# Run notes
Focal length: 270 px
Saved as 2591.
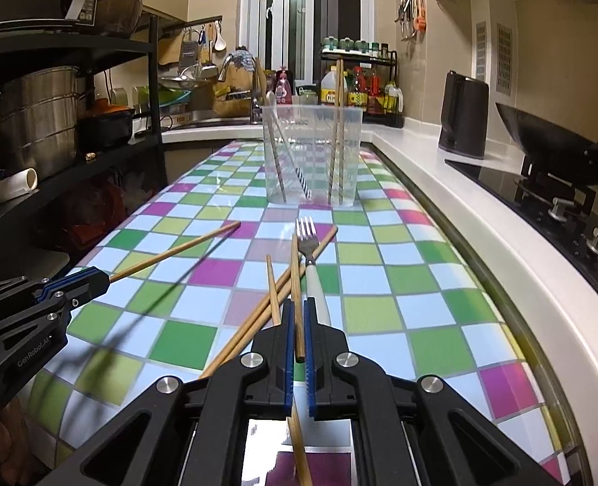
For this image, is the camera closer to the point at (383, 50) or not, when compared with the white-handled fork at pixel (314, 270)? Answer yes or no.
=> No
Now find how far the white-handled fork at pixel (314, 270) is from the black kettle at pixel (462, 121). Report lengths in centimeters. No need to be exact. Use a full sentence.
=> Taking depth into account, the black kettle at pixel (462, 121) and the white-handled fork at pixel (314, 270) are 69 centimetres apart.
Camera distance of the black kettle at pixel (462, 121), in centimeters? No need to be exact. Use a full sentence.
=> The camera sees the black kettle at pixel (462, 121) at a depth of 62 centimetres.
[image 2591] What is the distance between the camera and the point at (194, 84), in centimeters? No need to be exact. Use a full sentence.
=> The range from the camera to the point at (194, 84) is 117 centimetres.
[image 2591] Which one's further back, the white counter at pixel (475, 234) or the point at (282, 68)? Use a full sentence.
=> Between the point at (282, 68) and the white counter at pixel (475, 234), the one that lies farther from the camera is the point at (282, 68).
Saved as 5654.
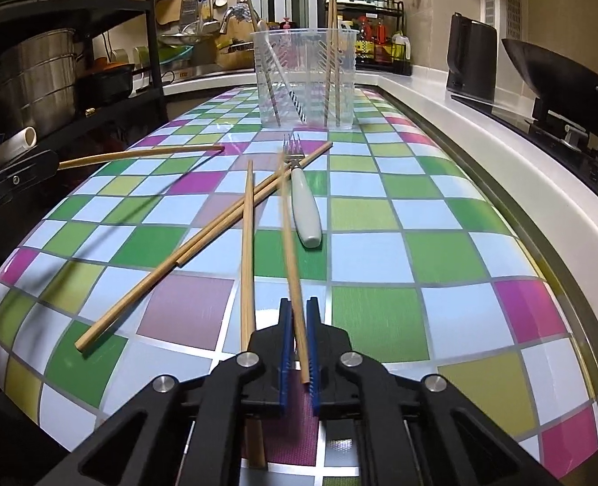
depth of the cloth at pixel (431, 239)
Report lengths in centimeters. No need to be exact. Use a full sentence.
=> The range from the camera to the cloth at pixel (431, 239) is 17 centimetres.
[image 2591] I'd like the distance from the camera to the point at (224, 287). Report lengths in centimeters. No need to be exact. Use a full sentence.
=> The range from the camera to the point at (224, 287) is 25 centimetres.
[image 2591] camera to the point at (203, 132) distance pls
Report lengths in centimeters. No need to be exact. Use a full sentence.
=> Along the camera's viewing axis, the point at (203, 132) is 92 centimetres out.
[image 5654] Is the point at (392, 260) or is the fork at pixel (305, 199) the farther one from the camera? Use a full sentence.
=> Comparing the fork at pixel (305, 199) and the point at (392, 260), the more distant object is the fork at pixel (305, 199).
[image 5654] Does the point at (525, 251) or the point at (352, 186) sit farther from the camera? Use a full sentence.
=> Out of the point at (525, 251) and the point at (352, 186), the one further from the camera is the point at (352, 186).
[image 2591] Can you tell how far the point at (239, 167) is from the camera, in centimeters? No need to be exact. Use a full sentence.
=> The distance between the lens and the point at (239, 167) is 61 centimetres.
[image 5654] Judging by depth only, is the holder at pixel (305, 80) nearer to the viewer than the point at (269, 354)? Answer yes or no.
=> No
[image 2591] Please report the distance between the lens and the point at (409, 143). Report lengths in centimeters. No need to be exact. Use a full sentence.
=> The point at (409, 143) is at a depth of 74 centimetres.
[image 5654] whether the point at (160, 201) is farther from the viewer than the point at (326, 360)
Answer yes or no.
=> Yes
